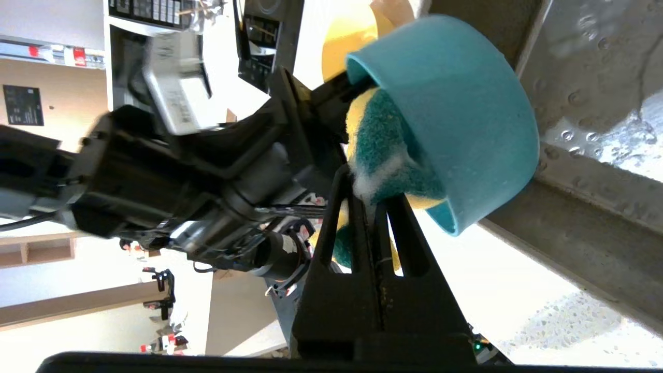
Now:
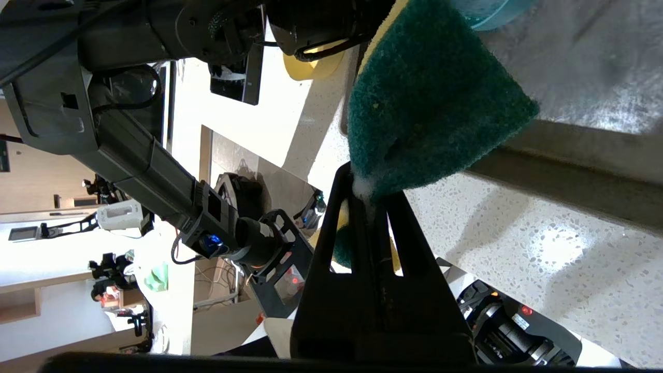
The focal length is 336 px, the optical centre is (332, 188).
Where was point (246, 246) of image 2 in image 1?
[267, 264]
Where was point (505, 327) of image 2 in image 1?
hidden
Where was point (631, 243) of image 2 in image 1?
out of view
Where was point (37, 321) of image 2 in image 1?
[71, 264]
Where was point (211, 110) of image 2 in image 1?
[237, 95]
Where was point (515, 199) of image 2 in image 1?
[601, 313]
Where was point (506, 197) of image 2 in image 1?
[589, 307]
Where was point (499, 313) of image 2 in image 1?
hidden
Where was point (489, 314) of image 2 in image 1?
hidden
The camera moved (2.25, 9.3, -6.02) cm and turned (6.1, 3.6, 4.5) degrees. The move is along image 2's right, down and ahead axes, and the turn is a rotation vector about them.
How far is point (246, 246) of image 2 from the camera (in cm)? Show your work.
In image 1: (267, 264)
Lens distortion: small
With the camera's turn undone = (267, 264) rotated by (-6.1, -3.6, -4.5) degrees = (250, 310)
Disparity in y = 310 - 246 = 64 px
Pixels from centre = 310 - 188 = 122 px
Depth = (focal length * move down - pixels from centre * move ahead) / disparity = (336 * 9.3 - 122 * (-6.02)) / 64 = (3124.8 - (-734.44)) / 64 = 3859.24 / 64 = 60.3 cm
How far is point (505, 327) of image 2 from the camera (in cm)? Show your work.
In image 1: hidden, so can't triangulate
Depth ≈ 94.4 cm
